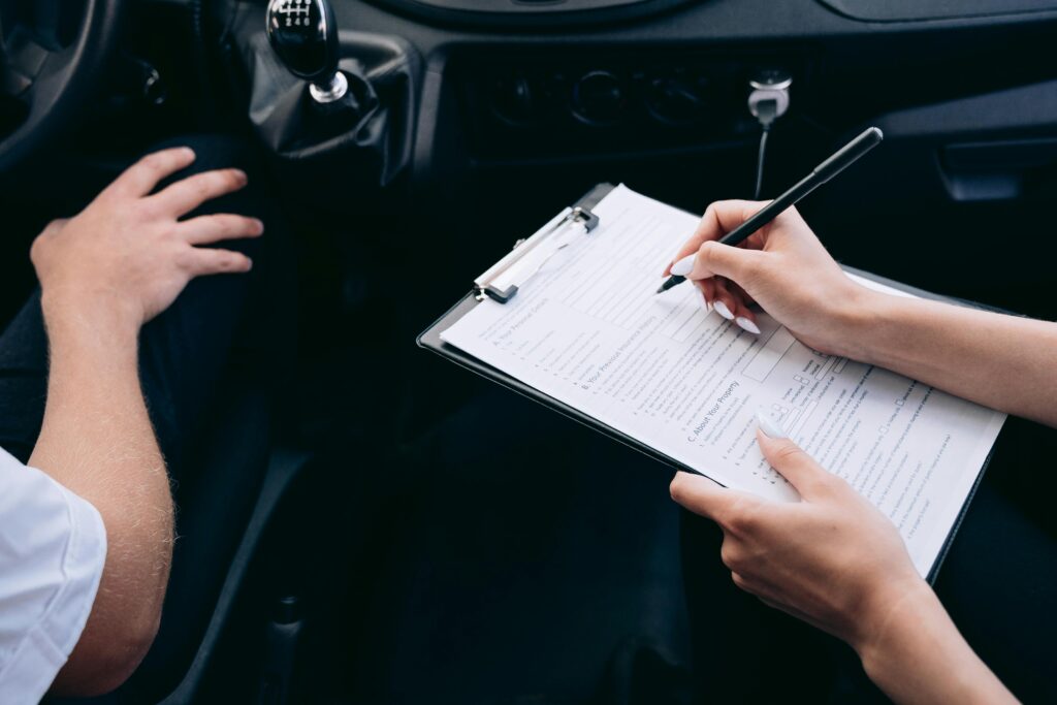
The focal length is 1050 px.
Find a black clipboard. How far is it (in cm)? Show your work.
Position in the image: (588, 420)
Endpoints: (433, 322), (991, 453)
Apparent size = √((991 − 433)² + (453 − 322)²) = 573 px
True size ≈ 31.2 cm
Depth = focal length × true size ÷ apparent size = 1050 × 31.2 ÷ 573 = 57.2 cm
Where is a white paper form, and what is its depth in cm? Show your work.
Position in the image: (724, 380)
Endpoints: (483, 303), (969, 485)
Apparent size = √((969 − 483)² + (485 − 303)²) = 519 px
True size ≈ 27.8 cm
Depth = focal length × true size ÷ apparent size = 1050 × 27.8 ÷ 519 = 56.2 cm
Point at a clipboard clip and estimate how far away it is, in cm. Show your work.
Position in the image: (526, 264)
Endpoints: (477, 298), (588, 211)
Apparent size = √((588 − 477)² + (298 − 211)²) = 141 px
True size ≈ 8.3 cm
Depth = focal length × true size ÷ apparent size = 1050 × 8.3 ÷ 141 = 61.8 cm
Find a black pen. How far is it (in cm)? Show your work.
Position in the image: (796, 192)
Endpoints: (657, 292), (881, 131)
Apparent size = √((881 − 657)² + (292 − 131)²) = 276 px
True size ≈ 14.7 cm
Depth = focal length × true size ÷ apparent size = 1050 × 14.7 ÷ 276 = 55.9 cm
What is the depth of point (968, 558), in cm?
58.8
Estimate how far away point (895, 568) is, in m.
0.481
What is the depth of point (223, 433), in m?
0.699
